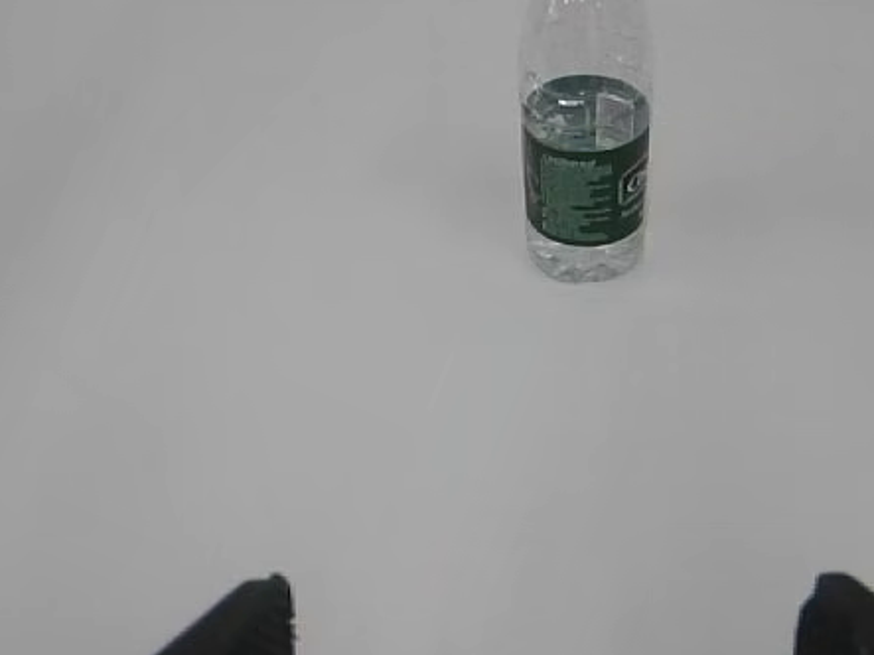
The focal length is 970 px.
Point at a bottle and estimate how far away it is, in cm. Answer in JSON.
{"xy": [584, 44], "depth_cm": 39.6}
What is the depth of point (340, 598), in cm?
37.4
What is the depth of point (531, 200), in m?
0.456
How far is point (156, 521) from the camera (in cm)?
39.8
